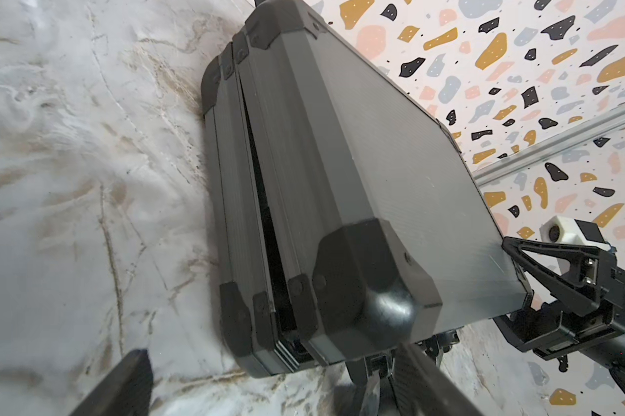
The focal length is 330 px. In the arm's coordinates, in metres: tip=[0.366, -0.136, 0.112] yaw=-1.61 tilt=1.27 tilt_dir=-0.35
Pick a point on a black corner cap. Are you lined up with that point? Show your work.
Black corner cap: pixel (370, 278)
Spot straight below the gripper: (123, 399)
Error right in the picture: about 0.041 m
Error up in the picture: about 0.032 m
Picture right, in the arm's axes = (cos(yaw), sin(yaw)) = (cos(-1.61), sin(-1.61)) = (-0.039, -0.999)
Picture up, in the arm's axes = (-sin(yaw), cos(yaw)) = (0.999, -0.039)
Move = error right * picture right + error up * picture up = 0.041 * (-0.039, -0.999) + 0.032 * (0.999, -0.039) = (0.030, -0.042) m
Goal = tip + move = (0.366, -0.136) + (0.030, -0.042) = (0.396, -0.178) m
Distance to move = sqrt(0.030^2 + (-0.042)^2) = 0.052 m
Lined up (within 0.02 m)? 0.052 >= 0.02, so no
